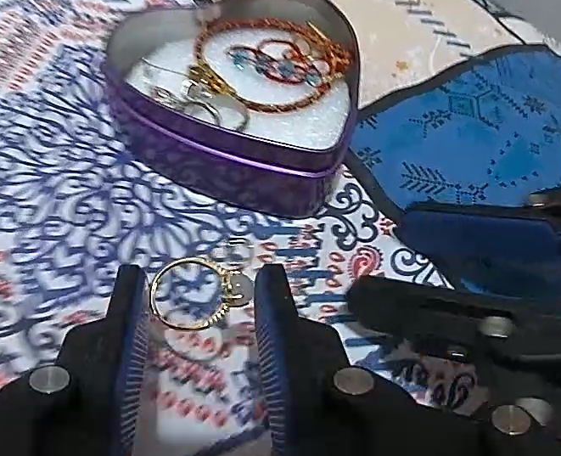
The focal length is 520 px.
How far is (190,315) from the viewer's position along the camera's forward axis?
0.161 metres

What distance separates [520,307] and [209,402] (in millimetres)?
89

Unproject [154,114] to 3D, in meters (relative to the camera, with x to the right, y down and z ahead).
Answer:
(-0.042, -0.038, 0.167)

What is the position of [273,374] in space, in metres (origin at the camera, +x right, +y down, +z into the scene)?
(-0.001, 0.027, 0.095)

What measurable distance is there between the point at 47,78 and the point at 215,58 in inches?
2.93

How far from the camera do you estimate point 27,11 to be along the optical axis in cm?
21.5

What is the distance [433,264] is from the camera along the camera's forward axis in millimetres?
185

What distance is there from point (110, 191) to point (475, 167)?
148mm

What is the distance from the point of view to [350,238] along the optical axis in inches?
7.42

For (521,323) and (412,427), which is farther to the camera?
(521,323)

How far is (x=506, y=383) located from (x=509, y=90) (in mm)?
180

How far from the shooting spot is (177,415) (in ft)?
0.443

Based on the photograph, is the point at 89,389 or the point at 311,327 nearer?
the point at 89,389

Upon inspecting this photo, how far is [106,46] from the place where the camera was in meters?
0.176

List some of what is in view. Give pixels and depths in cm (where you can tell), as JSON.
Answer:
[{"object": "purple heart-shaped tin", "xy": [246, 167], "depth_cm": 16.9}, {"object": "gold ring", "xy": [198, 296]}, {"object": "patchwork blanket", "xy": [0, 147], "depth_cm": 17.4}]

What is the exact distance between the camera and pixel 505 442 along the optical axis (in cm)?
7.3

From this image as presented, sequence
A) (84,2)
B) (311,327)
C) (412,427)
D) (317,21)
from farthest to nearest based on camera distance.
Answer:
(84,2), (317,21), (311,327), (412,427)

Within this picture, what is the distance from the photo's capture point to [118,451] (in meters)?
0.072
